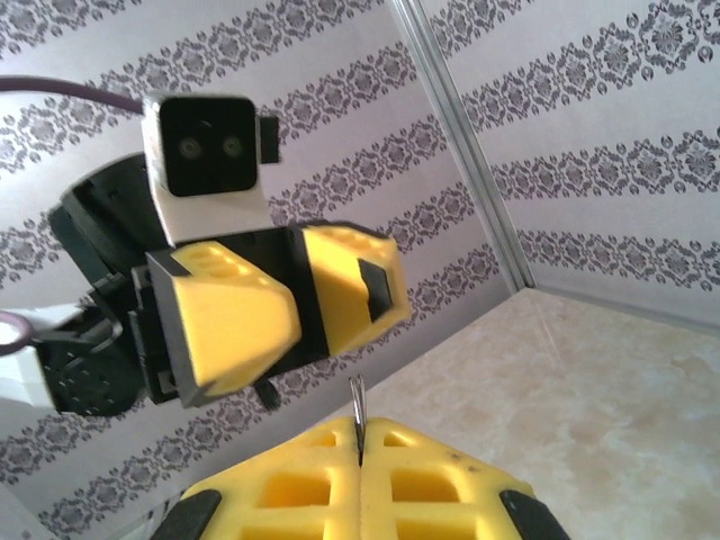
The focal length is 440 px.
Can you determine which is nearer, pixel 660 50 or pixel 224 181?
pixel 224 181

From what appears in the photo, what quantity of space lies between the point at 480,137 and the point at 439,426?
0.505 meters

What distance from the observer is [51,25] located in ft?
2.041

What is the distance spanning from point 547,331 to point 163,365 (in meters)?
0.632

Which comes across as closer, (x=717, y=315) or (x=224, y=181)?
(x=224, y=181)

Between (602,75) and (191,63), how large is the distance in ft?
1.904

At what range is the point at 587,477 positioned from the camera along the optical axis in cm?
43.4

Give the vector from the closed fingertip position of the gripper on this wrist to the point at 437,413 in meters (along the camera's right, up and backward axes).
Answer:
(0.110, -0.164, -0.543)

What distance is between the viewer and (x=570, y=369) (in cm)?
58.4

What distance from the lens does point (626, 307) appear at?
67.1 centimetres

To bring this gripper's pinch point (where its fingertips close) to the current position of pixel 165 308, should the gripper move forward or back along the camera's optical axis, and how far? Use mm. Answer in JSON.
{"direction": "forward", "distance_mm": 58}

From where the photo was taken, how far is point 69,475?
70.6 cm

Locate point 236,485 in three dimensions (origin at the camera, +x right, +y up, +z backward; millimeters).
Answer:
(-18, -32, -66)

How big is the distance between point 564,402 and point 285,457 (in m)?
0.549

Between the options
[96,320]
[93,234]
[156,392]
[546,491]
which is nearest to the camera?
[156,392]

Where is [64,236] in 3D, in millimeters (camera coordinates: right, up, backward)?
(-172, 22, -256)

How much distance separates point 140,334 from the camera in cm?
17.7

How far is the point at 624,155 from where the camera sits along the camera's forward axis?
549mm

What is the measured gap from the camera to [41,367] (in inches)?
10.64

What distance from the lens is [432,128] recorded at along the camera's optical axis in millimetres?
812

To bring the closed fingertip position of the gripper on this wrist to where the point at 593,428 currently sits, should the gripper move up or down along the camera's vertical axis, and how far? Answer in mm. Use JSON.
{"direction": "down", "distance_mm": 133}

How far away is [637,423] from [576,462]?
7.9cm

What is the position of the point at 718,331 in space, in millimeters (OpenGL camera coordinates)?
(443, -70, -541)

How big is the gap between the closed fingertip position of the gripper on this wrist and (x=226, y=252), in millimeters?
97

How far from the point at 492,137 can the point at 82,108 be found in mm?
653

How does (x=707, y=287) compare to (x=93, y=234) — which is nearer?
(x=93, y=234)

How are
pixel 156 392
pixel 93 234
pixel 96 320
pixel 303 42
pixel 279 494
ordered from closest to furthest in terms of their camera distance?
pixel 279 494 → pixel 156 392 → pixel 93 234 → pixel 96 320 → pixel 303 42
